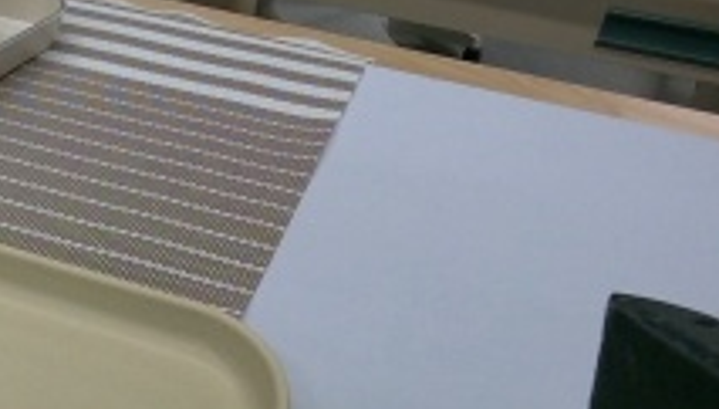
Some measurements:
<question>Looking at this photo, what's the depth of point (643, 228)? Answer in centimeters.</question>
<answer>30.0 cm</answer>
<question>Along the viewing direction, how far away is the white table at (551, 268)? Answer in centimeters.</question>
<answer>26.4 cm</answer>
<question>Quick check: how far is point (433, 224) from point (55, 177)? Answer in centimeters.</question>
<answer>13.7 cm</answer>
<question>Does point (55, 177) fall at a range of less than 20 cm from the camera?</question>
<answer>no</answer>
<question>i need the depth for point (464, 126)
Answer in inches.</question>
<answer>13.7 in</answer>
